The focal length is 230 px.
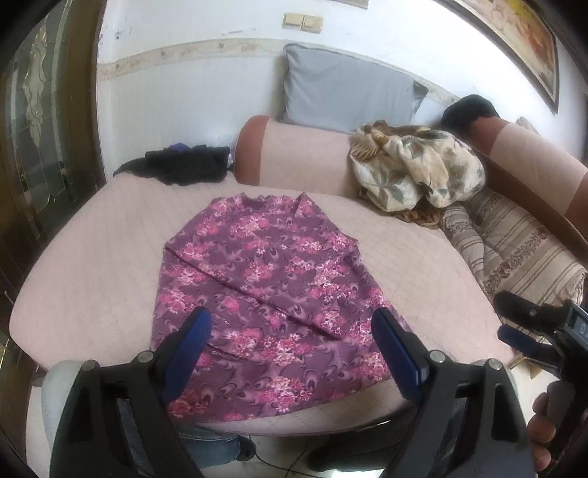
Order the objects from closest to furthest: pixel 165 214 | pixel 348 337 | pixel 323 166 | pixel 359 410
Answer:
pixel 359 410
pixel 348 337
pixel 165 214
pixel 323 166

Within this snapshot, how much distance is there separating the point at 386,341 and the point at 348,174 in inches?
29.90

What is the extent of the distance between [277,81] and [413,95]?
0.622 m

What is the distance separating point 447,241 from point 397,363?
0.764m

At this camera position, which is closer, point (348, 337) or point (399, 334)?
point (399, 334)

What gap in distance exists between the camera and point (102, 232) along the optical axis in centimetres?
43.4

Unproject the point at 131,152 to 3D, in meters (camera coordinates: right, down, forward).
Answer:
(-0.858, -0.509, 0.899)

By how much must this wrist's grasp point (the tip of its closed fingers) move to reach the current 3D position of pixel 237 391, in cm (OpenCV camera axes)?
(-7.4, 15.7, 12.2)

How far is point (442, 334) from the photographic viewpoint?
0.364 metres

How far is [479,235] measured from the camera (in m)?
0.599

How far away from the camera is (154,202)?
22.34 inches

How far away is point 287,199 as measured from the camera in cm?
64.2

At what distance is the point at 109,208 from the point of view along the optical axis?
516mm

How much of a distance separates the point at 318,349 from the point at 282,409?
0.107 meters

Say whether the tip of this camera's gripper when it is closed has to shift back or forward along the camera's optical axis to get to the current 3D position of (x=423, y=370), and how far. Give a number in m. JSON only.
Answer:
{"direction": "back", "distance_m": 0.068}

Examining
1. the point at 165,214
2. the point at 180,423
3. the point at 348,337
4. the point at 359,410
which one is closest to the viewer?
the point at 180,423

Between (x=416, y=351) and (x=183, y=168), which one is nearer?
(x=416, y=351)

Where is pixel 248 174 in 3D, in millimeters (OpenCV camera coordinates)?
(-158, -257, 760)

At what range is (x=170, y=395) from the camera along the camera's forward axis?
0.059m

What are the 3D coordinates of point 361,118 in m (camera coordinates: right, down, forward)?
(0.278, -0.527, 0.786)

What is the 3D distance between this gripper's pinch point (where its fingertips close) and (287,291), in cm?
26.0

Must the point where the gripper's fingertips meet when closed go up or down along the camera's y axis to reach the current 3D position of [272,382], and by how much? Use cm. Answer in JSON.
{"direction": "down", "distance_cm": 14.8}

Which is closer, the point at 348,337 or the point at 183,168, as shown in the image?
the point at 348,337

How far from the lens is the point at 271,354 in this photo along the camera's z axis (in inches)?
11.90

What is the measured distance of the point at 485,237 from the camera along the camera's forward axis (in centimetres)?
57.3

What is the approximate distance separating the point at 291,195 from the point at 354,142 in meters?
0.317

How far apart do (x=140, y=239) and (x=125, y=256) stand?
0.061 metres
